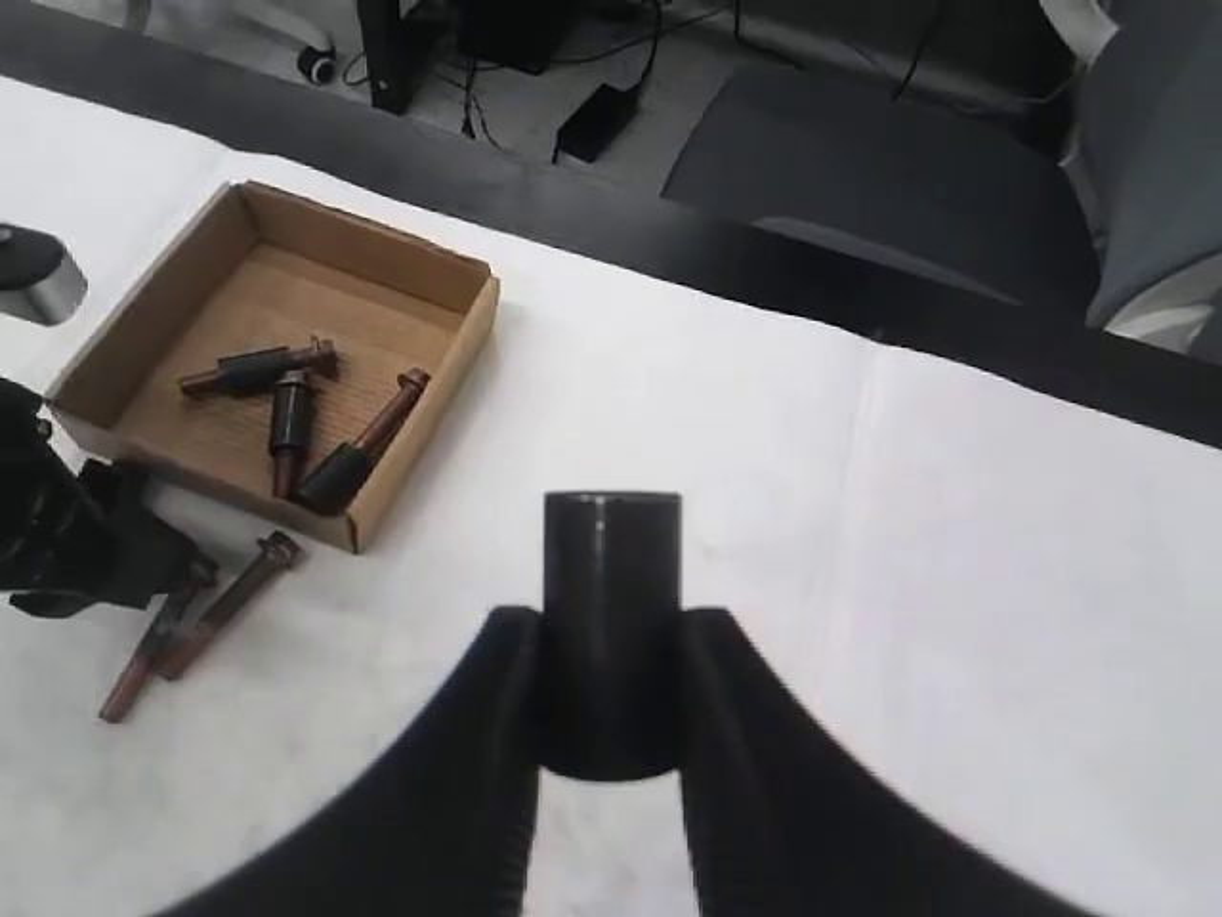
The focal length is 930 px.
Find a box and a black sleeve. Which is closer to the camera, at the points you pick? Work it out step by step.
Box: pixel (426, 425), depth ≈ 45.4 cm
Black sleeve: pixel (611, 554), depth ≈ 11.7 cm
Compare the depths: 11.7 < 45.4
Closer: black sleeve
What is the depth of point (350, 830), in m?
0.070
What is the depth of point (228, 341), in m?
0.488
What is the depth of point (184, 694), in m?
0.395
